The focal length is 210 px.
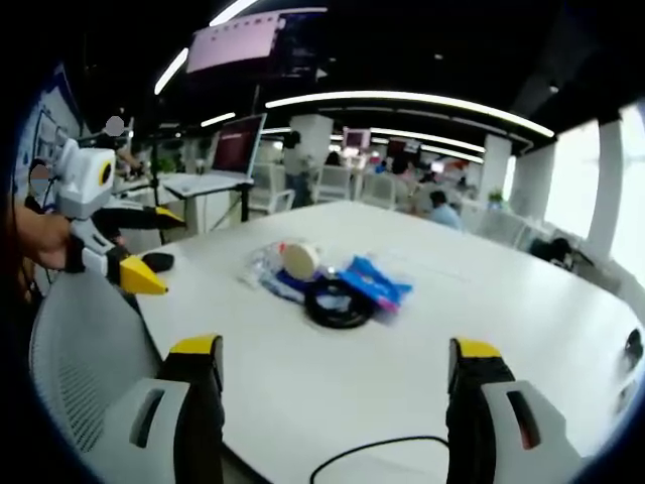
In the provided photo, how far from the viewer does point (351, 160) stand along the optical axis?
11.816 feet

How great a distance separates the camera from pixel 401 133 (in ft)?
16.716

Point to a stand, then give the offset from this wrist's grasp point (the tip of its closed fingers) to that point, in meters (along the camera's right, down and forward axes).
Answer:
(245, 202), offset (-0.383, -0.241, 0.724)

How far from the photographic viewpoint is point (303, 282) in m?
0.395

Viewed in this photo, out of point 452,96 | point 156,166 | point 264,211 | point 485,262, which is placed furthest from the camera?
point 452,96

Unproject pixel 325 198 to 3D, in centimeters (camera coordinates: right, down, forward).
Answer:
(-10.5, -69.5, 309.4)

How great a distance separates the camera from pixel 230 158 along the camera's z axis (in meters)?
0.725

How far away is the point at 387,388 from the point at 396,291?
0.584 feet

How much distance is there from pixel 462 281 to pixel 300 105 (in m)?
6.003

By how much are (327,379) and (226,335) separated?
156mm

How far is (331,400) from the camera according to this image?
19.7 cm

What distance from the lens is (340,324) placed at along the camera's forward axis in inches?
12.16

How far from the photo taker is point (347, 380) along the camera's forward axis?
0.743 feet

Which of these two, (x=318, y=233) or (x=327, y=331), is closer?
(x=327, y=331)

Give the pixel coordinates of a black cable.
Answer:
(368, 446)

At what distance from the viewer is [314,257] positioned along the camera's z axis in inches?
15.21

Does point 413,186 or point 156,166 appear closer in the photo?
point 156,166

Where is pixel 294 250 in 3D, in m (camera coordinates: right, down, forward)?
(-0.069, 0.009, 0.392)

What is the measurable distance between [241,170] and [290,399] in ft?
2.329
